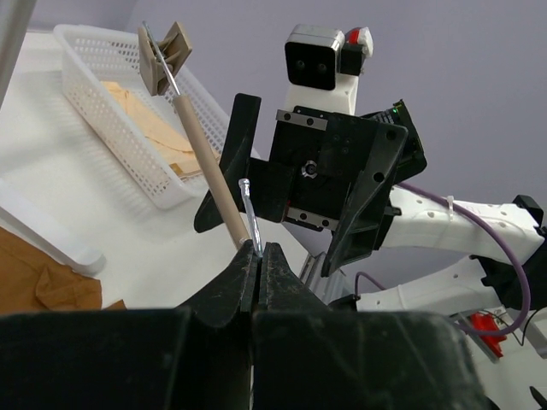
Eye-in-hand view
**Question:** What depth would a depth sensor at the camera report for the spot at pixel [273, 52]?
[a] 114.7 cm
[b] 71.4 cm
[c] 44.5 cm
[d] 184.3 cm
**Answer:** b

**Question:** What depth would a depth sensor at the camera report for the spot at pixel [87, 148]?
[a] 54.4 cm
[b] 93.7 cm
[c] 278.2 cm
[d] 161.4 cm
**Answer:** a

**Question:** What depth would a depth sensor at the camera report for the spot at pixel [408, 30]?
[a] 40.4 cm
[b] 61.5 cm
**Answer:** b

**Question:** What depth would a depth sensor at the camera report for the spot at pixel [107, 231]?
[a] 29.7 cm
[b] 48.2 cm
[c] 18.4 cm
**Answer:** b

**Question:** What depth would a depth sensor at the camera report for the spot at pixel [33, 217]?
[a] 40.3 cm
[b] 60.0 cm
**Answer:** a

**Question:** What depth would a depth sensor at the camera report for the spot at pixel [413, 270]?
[a] 164.1 cm
[b] 40.5 cm
[c] 81.5 cm
**Answer:** c

